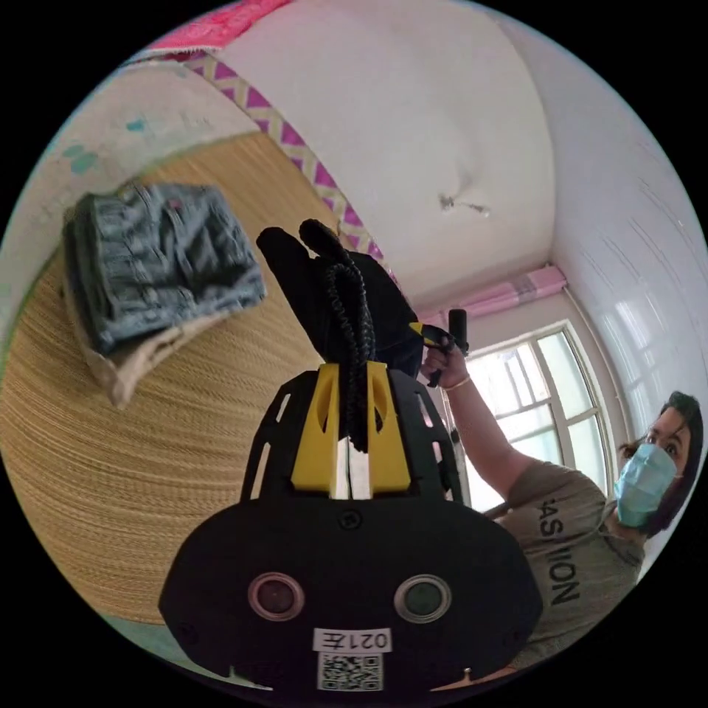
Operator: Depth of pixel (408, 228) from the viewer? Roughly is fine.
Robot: 1.80 metres
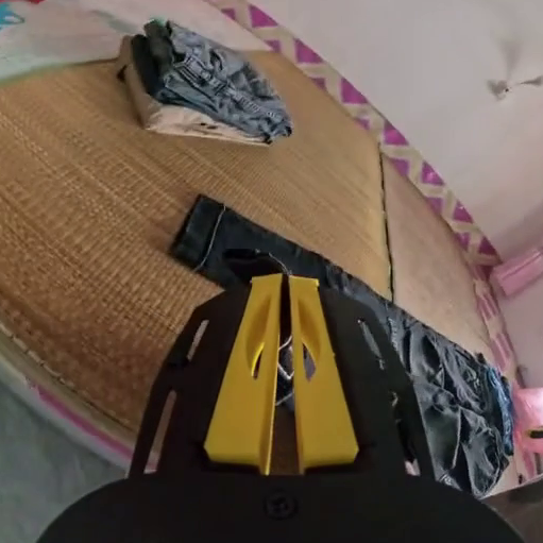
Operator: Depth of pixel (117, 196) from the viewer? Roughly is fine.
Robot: 0.47 metres
